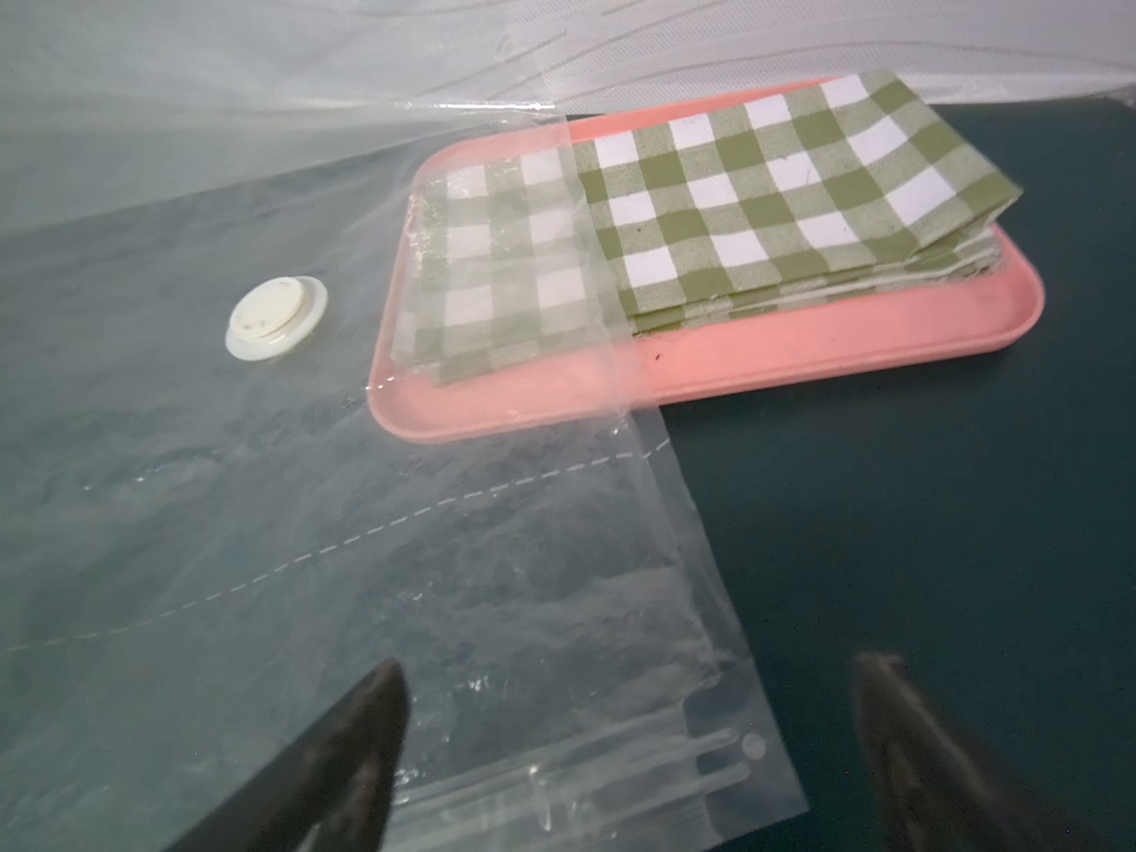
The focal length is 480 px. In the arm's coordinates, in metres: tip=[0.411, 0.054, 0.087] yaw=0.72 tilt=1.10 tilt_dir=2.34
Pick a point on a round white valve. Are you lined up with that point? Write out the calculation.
Round white valve: at (276, 314)
Where the gripper would land if lowered vertically: (635, 735)
Offset right in the image ≈ -0.201 m
Offset up in the image ≈ 0.191 m
Image right, in the arm's axes = (cos(yaw), sin(yaw)) = (cos(0.72), sin(0.72)) = (0.752, 0.659)
Image up, in the arm's axes = (-sin(yaw), cos(yaw)) = (-0.659, 0.752)
Move = offset right * image right + offset up * image up = -0.201 * (0.752, 0.659) + 0.191 * (-0.659, 0.752) = (-0.277, 0.011) m
New position = tip + move = (0.411, 0.054) + (-0.277, 0.011) = (0.134, 0.065) m
Length of the move = sqrt((-0.277)^2 + 0.011^2) = 0.277 m
Lined up (within 0.02 m)? 0.277 >= 0.02, so no
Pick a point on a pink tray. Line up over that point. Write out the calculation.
Pink tray: at (948, 321)
Where the gripper would land if lowered vertically: (635, 735)
Offset right in the image ≈ 0.155 m
Offset up in the image ≈ 0.159 m
Image right, in the arm's axes = (cos(yaw), sin(yaw)) = (cos(0.72), sin(0.72)) = (0.752, 0.659)
Image up, in the arm's axes = (-sin(yaw), cos(yaw)) = (-0.659, 0.752)
Move = offset right * image right + offset up * image up = 0.155 * (0.752, 0.659) + 0.159 * (-0.659, 0.752) = (0.012, 0.222) m
New position = tip + move = (0.411, 0.054) + (0.012, 0.222) = (0.423, 0.276) m
Length of the move = sqrt(0.012^2 + 0.222^2) = 0.222 m
Lined up before moving (within 0.02 m)? 0.222 >= 0.02, so no
